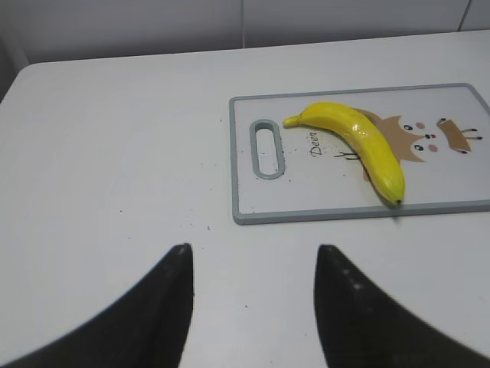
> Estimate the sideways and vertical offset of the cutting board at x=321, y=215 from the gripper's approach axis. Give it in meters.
To center the cutting board at x=321, y=215 on the tool axis, the gripper moves 0.078 metres right and 0.117 metres down.
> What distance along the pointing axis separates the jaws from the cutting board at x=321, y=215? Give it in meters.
0.260 metres or so.
